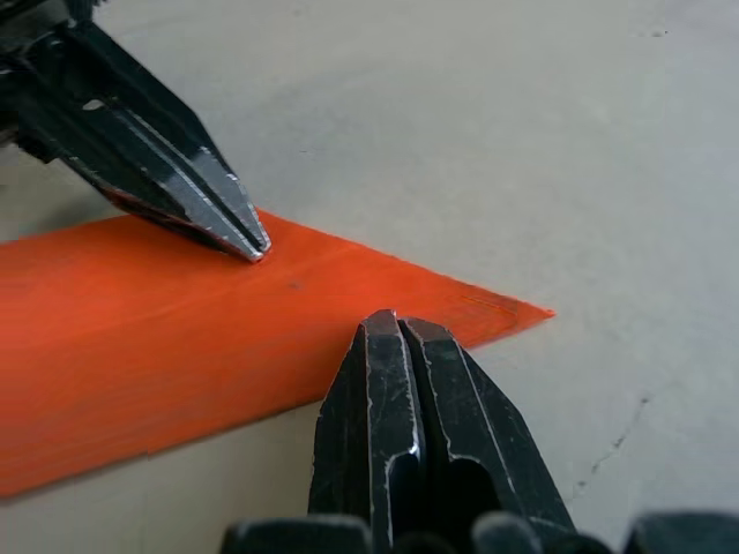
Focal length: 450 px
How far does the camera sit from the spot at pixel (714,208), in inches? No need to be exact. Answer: 5
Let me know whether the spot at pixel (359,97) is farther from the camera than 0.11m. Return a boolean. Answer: true
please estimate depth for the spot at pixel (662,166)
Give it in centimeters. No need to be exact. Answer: 12
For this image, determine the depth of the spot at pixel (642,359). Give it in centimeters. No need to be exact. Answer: 10
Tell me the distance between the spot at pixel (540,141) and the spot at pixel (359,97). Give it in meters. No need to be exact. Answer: 0.06
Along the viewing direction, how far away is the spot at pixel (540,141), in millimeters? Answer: 136
